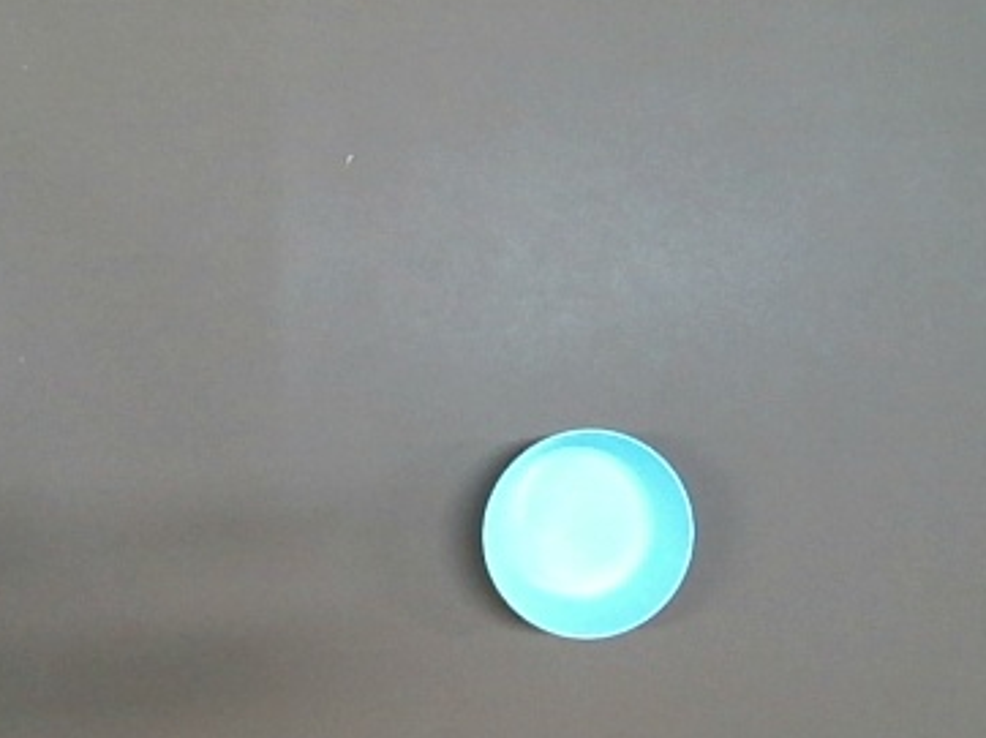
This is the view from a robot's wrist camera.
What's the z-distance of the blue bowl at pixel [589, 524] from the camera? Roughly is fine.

0.64 m

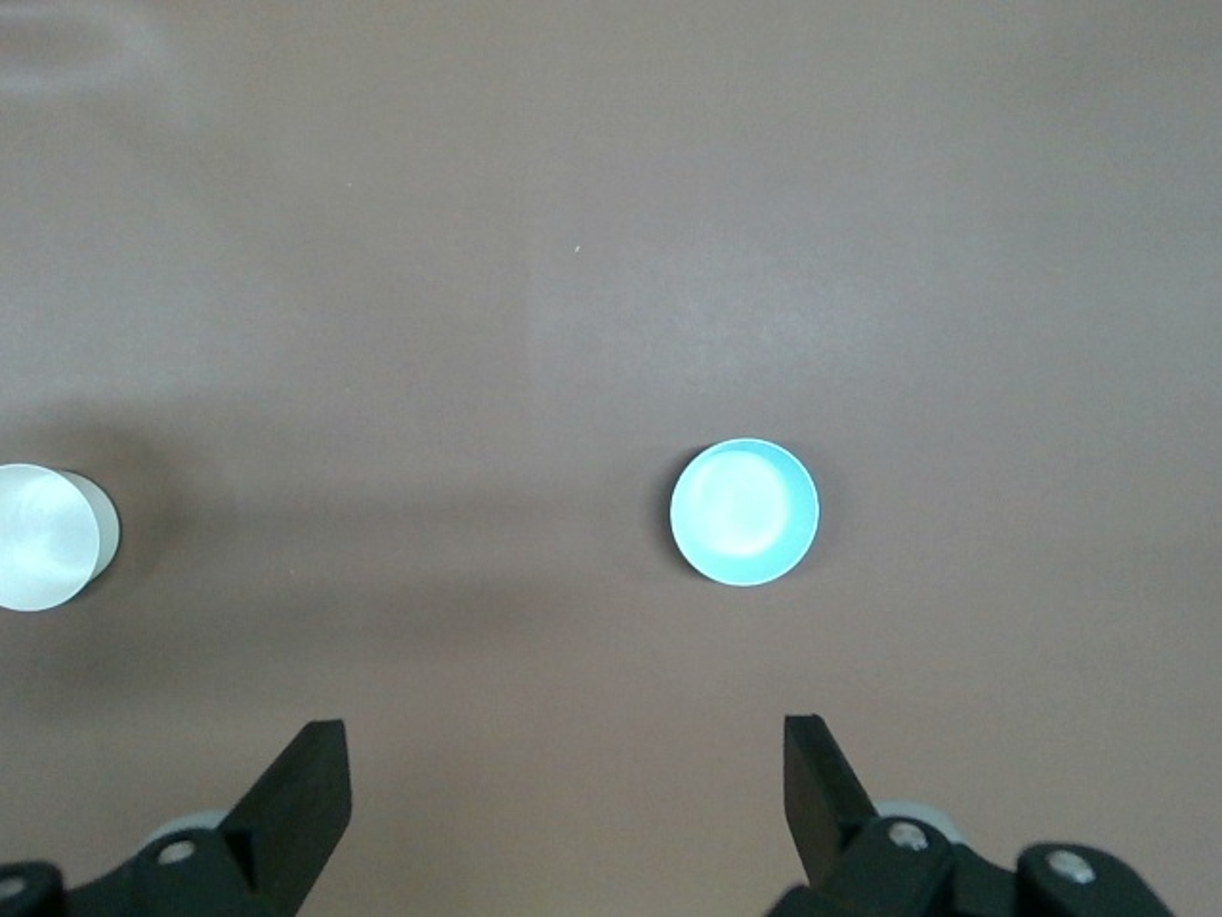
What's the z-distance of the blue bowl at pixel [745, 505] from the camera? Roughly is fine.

0.64 m

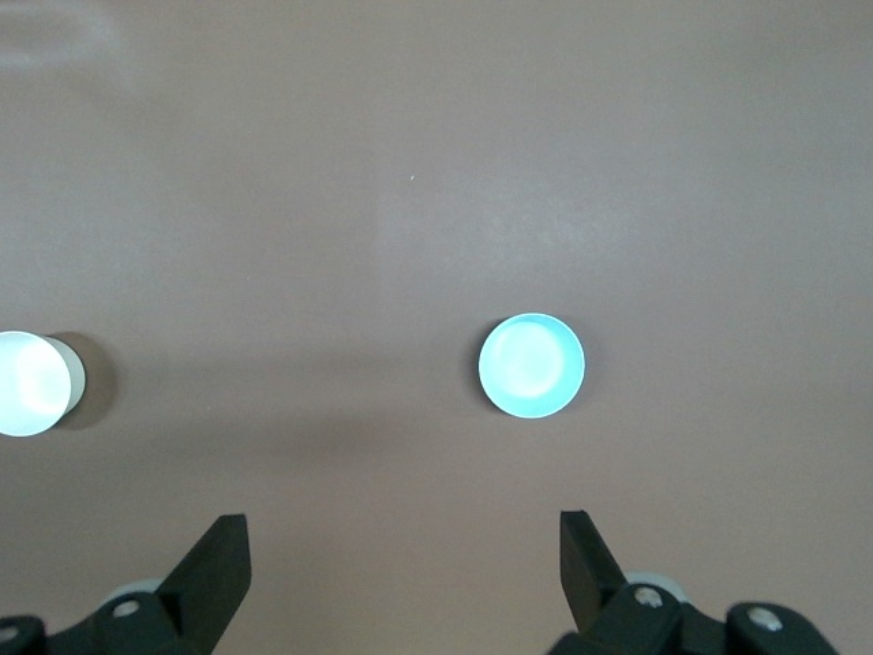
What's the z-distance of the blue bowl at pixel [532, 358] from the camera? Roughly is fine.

0.64 m

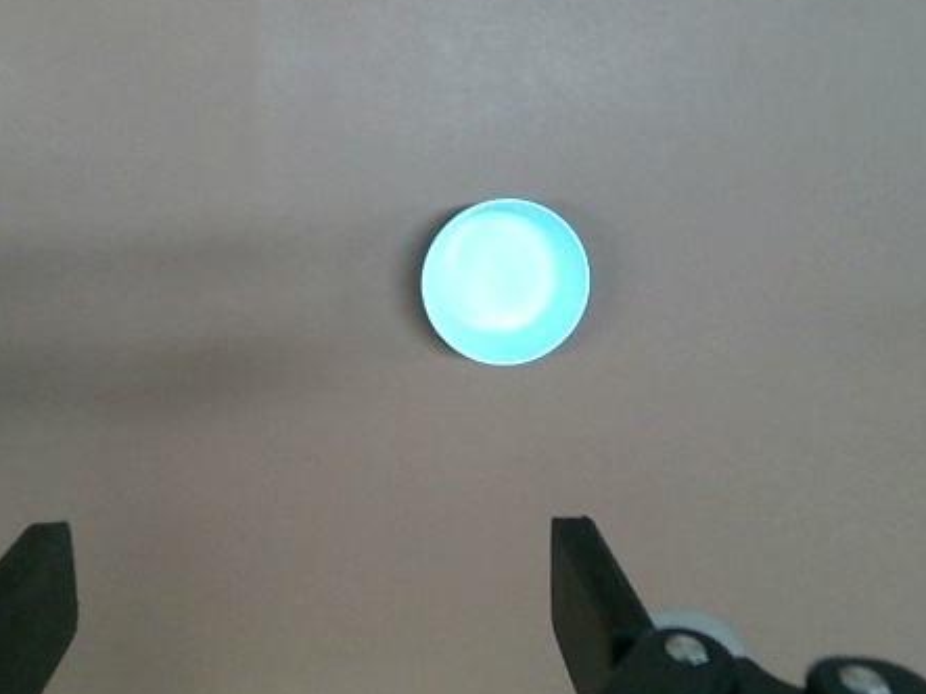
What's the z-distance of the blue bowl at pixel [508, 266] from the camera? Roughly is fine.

0.61 m

